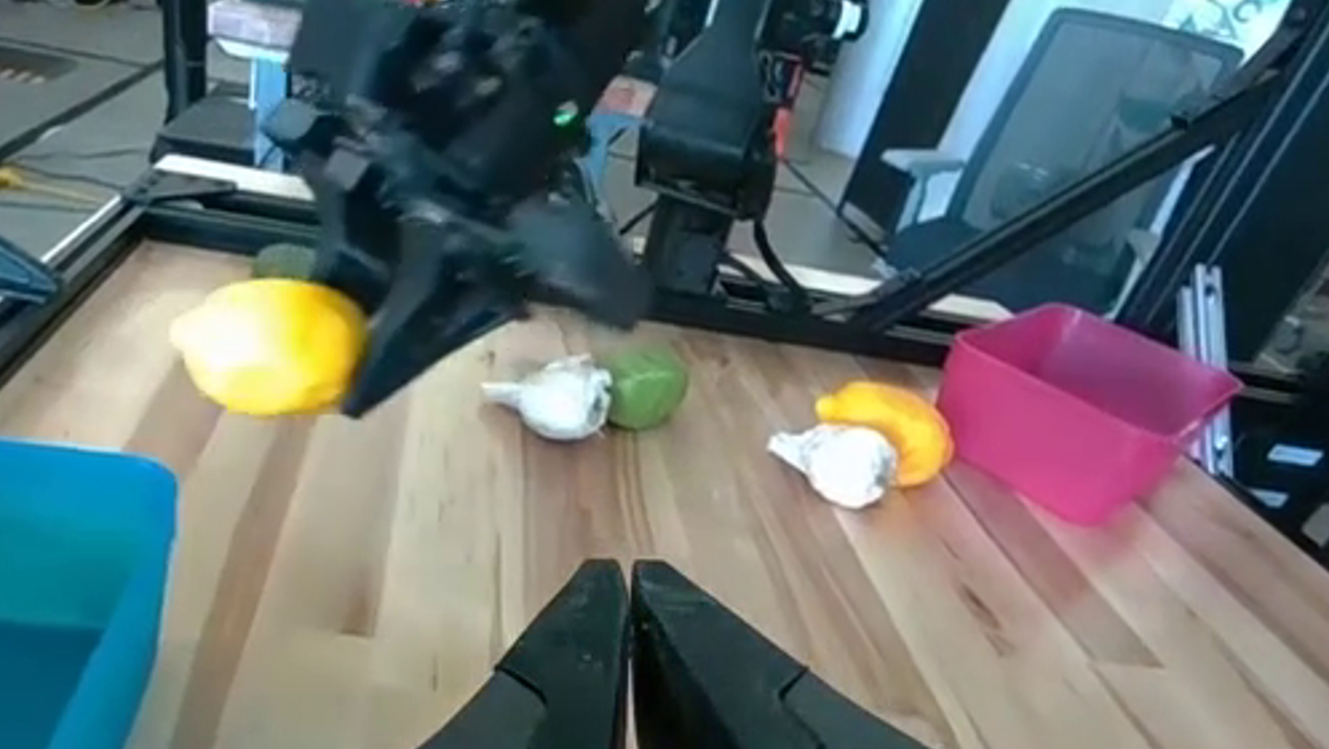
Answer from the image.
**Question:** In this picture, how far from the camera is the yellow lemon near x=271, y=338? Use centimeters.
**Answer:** 29.5

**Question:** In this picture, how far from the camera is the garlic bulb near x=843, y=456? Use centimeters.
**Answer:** 43.5

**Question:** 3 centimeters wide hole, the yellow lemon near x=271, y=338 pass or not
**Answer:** no

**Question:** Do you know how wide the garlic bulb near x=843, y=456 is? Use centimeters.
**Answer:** 4.8

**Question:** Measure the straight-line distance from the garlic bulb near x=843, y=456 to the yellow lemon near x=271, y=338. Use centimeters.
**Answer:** 28.2

